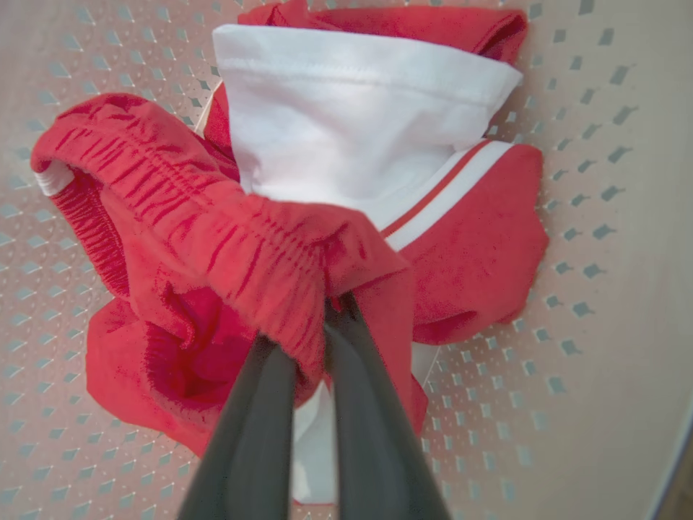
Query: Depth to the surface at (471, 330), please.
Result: I'd estimate 17.0 cm.
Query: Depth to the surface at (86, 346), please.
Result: I'd estimate 17.6 cm.
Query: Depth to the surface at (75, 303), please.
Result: I'd estimate 16.6 cm.
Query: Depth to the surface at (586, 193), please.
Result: I'd estimate 14.2 cm.
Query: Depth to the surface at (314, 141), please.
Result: I'd estimate 15.8 cm.
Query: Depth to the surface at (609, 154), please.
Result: I'd estimate 13.3 cm.
